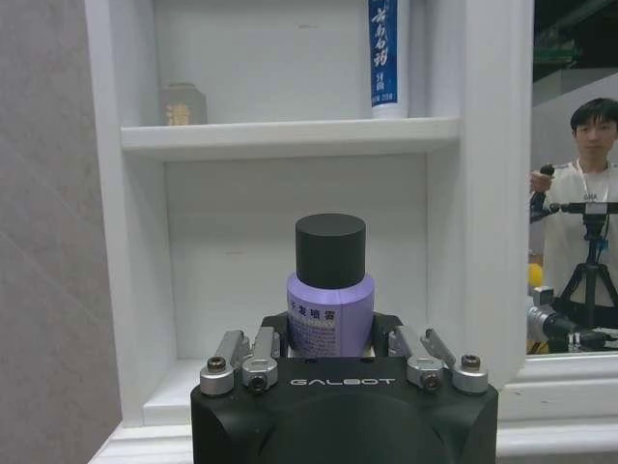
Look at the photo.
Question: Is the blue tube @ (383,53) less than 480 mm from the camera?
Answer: yes

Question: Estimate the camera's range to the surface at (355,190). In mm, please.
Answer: 389 mm

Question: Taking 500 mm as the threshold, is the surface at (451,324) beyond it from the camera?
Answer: no

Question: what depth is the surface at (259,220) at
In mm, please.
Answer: 391 mm

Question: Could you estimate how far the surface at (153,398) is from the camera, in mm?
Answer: 327 mm

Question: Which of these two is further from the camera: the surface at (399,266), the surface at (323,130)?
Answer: the surface at (399,266)

